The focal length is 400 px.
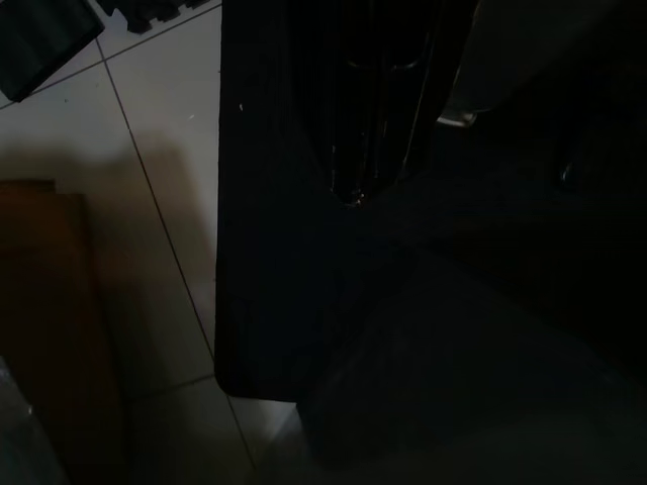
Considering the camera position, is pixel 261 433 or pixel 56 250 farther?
pixel 261 433

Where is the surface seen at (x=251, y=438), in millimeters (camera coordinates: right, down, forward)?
(-123, 315, 667)

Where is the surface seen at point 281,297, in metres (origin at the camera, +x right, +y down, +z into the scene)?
(-0.068, 0.075, 0.636)

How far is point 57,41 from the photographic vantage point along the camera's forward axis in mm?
629

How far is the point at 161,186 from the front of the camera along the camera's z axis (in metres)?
0.649

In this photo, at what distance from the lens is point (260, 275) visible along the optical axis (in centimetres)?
63.8

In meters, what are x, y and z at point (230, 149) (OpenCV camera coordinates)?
(-0.147, -0.160, 0.628)

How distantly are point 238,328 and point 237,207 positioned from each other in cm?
19.8

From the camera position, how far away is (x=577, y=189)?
0.566m

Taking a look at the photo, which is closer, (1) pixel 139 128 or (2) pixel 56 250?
(2) pixel 56 250

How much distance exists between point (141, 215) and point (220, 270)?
16.3cm

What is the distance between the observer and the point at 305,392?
0.642 m

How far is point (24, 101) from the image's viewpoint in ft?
2.176

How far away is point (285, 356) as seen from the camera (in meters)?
0.644

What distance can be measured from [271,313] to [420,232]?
0.265 m

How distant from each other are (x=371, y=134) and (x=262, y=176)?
0.566 meters

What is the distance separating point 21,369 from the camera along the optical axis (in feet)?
1.344

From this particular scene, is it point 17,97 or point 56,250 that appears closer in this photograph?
point 56,250

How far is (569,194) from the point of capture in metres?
0.568

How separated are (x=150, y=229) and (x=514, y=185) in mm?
573
